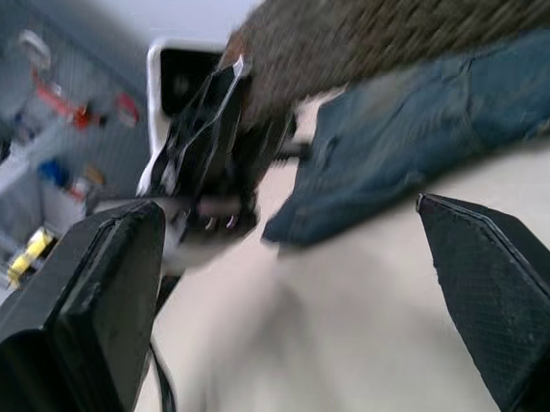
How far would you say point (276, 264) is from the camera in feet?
1.403

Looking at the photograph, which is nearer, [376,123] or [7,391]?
[7,391]

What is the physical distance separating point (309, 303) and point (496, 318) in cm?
25.2

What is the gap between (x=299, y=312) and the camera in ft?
1.035

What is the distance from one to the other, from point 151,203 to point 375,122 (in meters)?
0.348

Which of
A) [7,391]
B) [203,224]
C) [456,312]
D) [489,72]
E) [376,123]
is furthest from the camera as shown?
[376,123]

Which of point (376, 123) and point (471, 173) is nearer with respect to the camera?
point (471, 173)

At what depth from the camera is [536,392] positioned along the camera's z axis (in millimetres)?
62

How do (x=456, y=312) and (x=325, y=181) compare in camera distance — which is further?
(x=325, y=181)

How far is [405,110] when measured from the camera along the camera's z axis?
348 mm

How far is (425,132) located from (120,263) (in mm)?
280

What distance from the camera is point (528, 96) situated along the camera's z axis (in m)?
0.220

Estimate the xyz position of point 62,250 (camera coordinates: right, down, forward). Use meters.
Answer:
(-0.038, 0.008, 0.066)

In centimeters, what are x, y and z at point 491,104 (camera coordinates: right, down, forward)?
(14.4, -6.8, 24.6)

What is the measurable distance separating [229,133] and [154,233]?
0.071 metres

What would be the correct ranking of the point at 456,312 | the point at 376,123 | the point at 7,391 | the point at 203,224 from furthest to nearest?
the point at 376,123, the point at 203,224, the point at 456,312, the point at 7,391

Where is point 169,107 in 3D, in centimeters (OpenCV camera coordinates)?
(-5.2, -4.9, 18.5)

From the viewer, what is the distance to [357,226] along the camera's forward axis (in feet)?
1.070

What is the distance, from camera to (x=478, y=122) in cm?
24.8

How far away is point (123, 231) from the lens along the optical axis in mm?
71

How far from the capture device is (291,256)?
406mm

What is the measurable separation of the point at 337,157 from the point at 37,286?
1.297 ft
